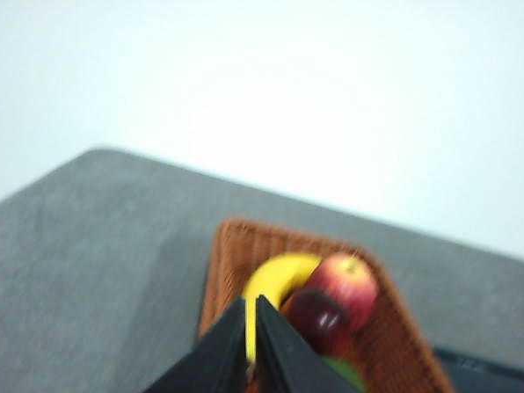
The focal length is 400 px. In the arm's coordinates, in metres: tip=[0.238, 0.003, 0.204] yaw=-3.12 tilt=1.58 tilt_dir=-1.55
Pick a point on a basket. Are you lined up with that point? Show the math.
Basket: at (402, 343)
Spot straight below the gripper: below the picture
Gap right in the picture ≈ 0.172 m
Gap up in the picture ≈ 0.193 m
Picture right, in the arm's axes = (cos(yaw), sin(yaw)) = (cos(-3.12), sin(-3.12)) = (-1.000, -0.022)
Picture up, in the arm's axes = (-sin(yaw), cos(yaw)) = (0.022, -1.000)
Move = gap right × picture right + gap up × picture up = 0.172 × (-1.000, -0.022) + 0.193 × (0.022, -1.000) = (-0.168, -0.197) m
Target = tip + move = (0.238, 0.003) + (-0.168, -0.197) = (0.070, -0.194) m
Length of the move = √((-0.168)² + (-0.197)²) = 0.259 m
Lined up (within 0.02 m)? 0.259 ≥ 0.02, so no
